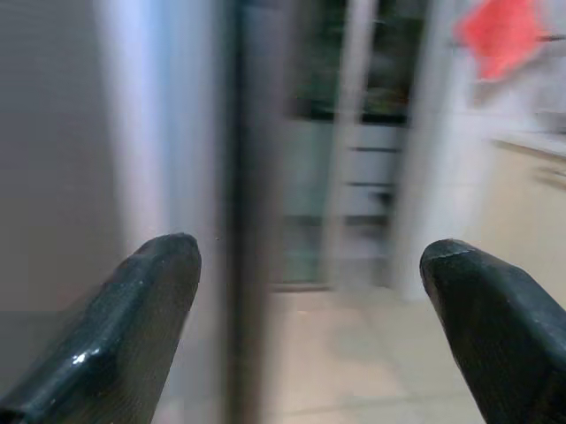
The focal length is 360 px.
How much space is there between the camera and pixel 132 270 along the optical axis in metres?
0.07

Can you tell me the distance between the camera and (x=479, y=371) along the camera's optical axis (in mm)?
73

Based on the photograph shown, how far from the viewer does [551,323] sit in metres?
0.06

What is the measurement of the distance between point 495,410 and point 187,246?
7.5 centimetres

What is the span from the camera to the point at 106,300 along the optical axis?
0.208 ft

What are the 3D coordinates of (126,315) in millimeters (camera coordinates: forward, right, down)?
(62, -27, 18)

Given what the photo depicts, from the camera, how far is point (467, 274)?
0.261 feet

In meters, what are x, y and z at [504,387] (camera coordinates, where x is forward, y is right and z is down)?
(0.066, 0.040, 0.032)

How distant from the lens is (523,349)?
0.06 m

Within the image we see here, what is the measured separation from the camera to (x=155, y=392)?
2.94 inches

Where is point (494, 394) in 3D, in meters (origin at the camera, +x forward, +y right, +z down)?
(0.069, 0.040, 0.035)

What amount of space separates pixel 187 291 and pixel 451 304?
0.210ft

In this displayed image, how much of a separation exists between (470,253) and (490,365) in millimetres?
25

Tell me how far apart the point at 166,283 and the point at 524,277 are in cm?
7.4

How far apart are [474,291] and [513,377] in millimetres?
18

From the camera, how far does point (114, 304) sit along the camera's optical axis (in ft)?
0.21

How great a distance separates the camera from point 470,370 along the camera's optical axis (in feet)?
0.25

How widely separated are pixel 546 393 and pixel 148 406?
0.07 m
